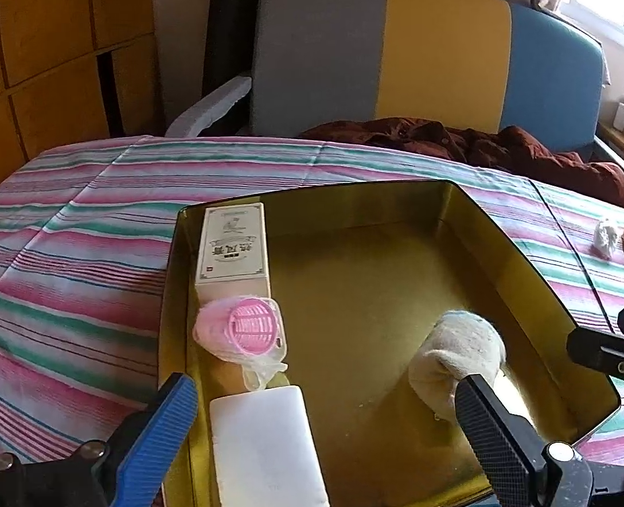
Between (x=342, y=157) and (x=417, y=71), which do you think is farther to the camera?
(x=417, y=71)

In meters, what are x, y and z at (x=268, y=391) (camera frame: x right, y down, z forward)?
(-0.027, 0.083, 0.200)

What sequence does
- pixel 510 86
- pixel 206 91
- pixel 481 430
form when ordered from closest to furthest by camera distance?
pixel 481 430 < pixel 510 86 < pixel 206 91

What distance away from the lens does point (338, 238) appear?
1.147 feet

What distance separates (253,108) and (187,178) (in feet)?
2.17

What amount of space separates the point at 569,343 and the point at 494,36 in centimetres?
102.9

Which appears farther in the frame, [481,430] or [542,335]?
[542,335]

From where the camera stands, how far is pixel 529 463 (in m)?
0.06

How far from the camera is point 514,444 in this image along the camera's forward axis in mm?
69

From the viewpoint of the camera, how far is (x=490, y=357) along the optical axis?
19.2 centimetres

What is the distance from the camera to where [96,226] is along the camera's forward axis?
0.37 m

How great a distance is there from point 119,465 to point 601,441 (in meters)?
0.30

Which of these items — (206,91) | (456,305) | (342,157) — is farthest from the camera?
(206,91)

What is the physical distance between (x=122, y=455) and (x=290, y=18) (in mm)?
1092

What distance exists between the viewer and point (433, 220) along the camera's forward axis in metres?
0.36

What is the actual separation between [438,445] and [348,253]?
0.19m

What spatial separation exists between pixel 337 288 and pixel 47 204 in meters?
0.45

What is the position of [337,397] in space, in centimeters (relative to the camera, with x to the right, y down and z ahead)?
(1.7, 9.6, 22.2)

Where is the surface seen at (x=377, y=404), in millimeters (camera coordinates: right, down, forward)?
(43, 101, 217)

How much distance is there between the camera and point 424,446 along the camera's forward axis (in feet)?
0.63

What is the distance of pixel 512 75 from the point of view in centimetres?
82.3

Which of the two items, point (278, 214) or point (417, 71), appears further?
point (417, 71)

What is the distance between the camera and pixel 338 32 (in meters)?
0.87
